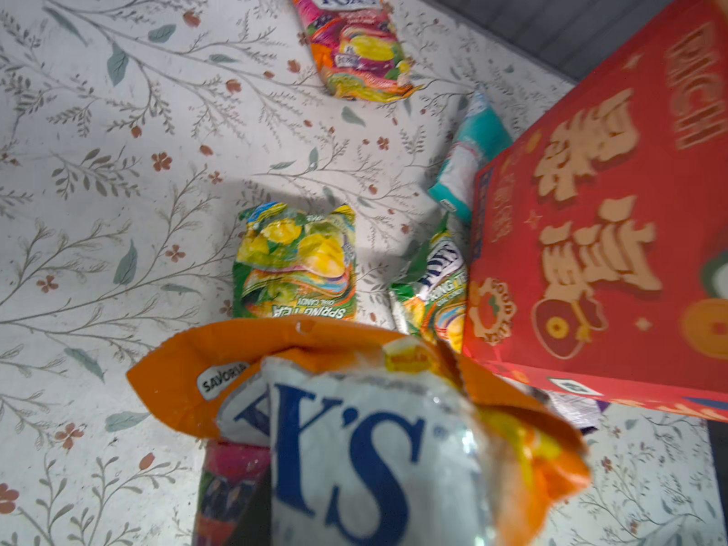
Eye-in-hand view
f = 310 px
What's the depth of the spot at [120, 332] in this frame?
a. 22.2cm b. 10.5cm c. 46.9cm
a
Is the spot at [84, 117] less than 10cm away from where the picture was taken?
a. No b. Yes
a
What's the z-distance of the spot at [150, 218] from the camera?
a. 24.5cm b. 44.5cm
a
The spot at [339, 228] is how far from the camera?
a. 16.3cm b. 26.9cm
b
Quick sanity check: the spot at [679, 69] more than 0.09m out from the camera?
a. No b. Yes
b
